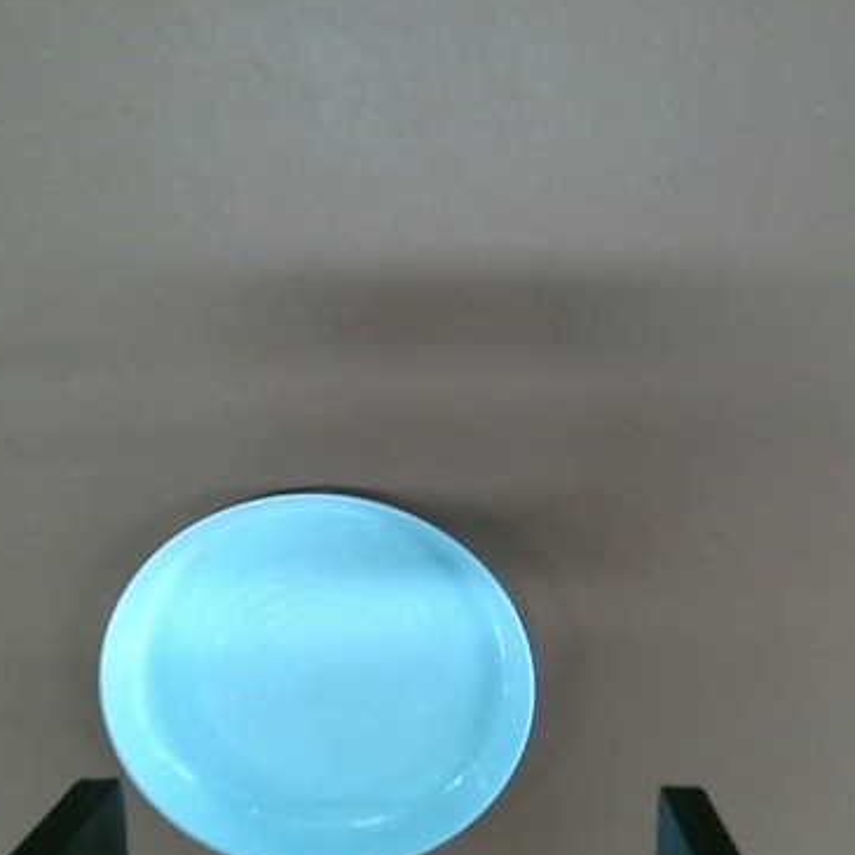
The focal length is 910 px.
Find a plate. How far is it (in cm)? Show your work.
Location: (317, 664)
Endpoints: (101, 682), (532, 682)
Size in the image = 532 − 101 = 431 px
Real size ≈ 18.7 cm
Depth = focal length × real size ÷ size in the image = 910 × 18.7 ÷ 431 = 39.5 cm
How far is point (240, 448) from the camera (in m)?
0.373
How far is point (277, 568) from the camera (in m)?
0.388
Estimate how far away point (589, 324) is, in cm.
36.1
